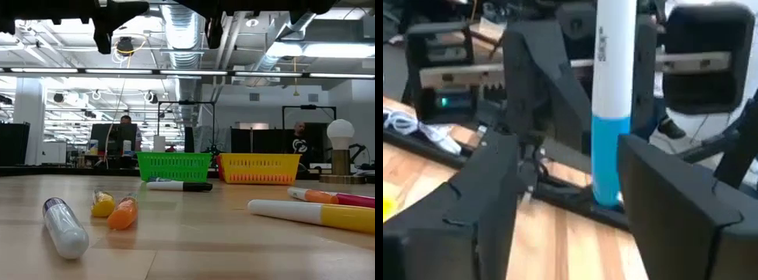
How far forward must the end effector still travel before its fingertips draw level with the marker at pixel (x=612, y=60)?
0.018 m.
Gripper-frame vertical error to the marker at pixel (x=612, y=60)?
Up 0.023 m.
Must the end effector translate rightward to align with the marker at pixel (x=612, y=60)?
Yes.
